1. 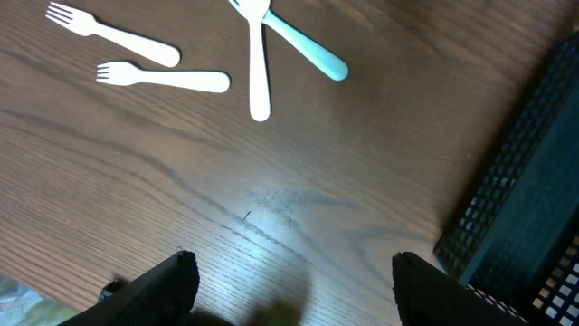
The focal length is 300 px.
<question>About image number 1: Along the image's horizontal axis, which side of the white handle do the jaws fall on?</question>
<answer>Right</answer>
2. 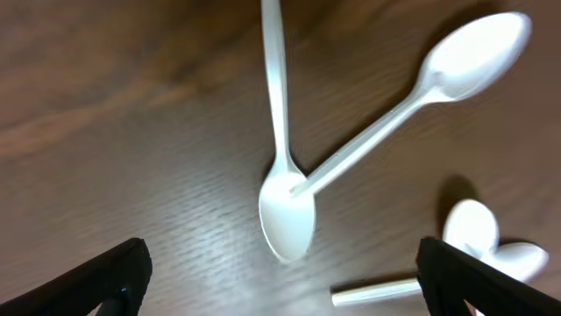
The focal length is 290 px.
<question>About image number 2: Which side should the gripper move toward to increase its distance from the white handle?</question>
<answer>Left</answer>
